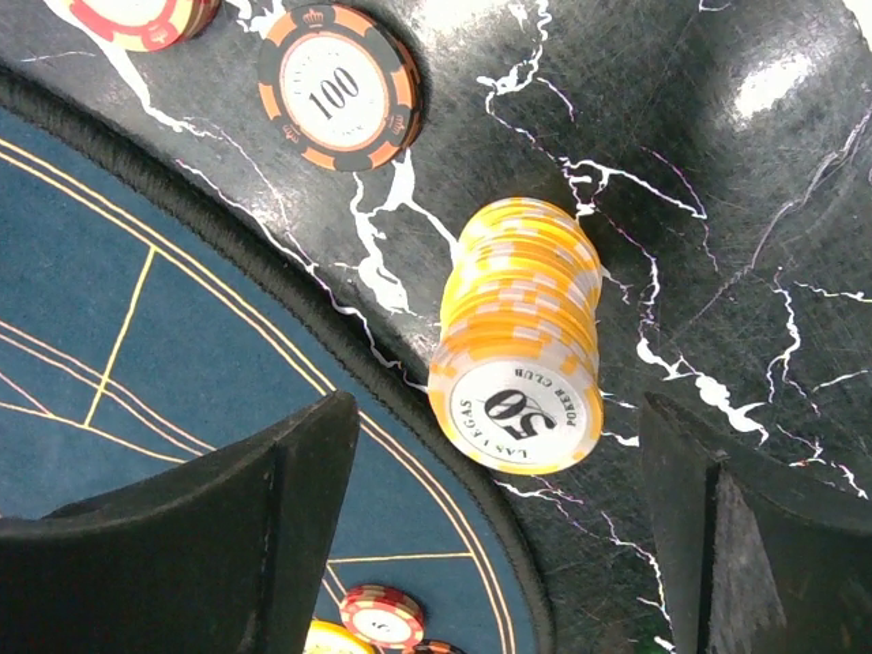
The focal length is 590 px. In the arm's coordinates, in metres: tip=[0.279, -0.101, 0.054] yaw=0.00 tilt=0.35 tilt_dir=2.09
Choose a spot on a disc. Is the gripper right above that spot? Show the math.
Disc: at (338, 67)
Where the gripper would land: (494, 402)
Offset right in the picture ≈ -0.043 m
Offset up in the picture ≈ 0.072 m
Picture right, in the arm's axes = (cos(yaw), sin(yaw)) = (cos(0.00), sin(0.00)) = (1.000, 0.000)
Picture up, in the arm's axes = (-sin(yaw), cos(yaw)) = (0.000, 1.000)
Move = offset right · picture right + offset up · picture up = -0.043 · (1.000, 0.000) + 0.072 · (0.000, 1.000) = (-0.043, 0.072) m
Target = tip + move = (0.279, -0.101) + (-0.043, 0.072) = (0.236, -0.029) m
Distance to move = √((-0.043)² + 0.072²) = 0.084 m
Lined up (within 0.02 m)? 0.084 ≥ 0.02, so no
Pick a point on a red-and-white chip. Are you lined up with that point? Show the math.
Red-and-white chip: at (382, 613)
Where the gripper would land: (494, 402)
Offset right in the picture ≈ -0.064 m
Offset up in the picture ≈ -0.162 m
Picture right, in the arm's axes = (cos(yaw), sin(yaw)) = (cos(0.00), sin(0.00)) = (1.000, 0.000)
Picture up, in the arm's axes = (-sin(yaw), cos(yaw)) = (0.000, 1.000)
Move = offset right · picture right + offset up · picture up = -0.064 · (1.000, 0.000) + (-0.162) · (0.000, 1.000) = (-0.064, -0.162) m
Target = tip + move = (0.279, -0.101) + (-0.064, -0.162) = (0.215, -0.263) m
Distance to move = √((-0.064)² + (-0.162)²) = 0.174 m
Lined up (within 0.02 m)? 0.174 ≥ 0.02, so no
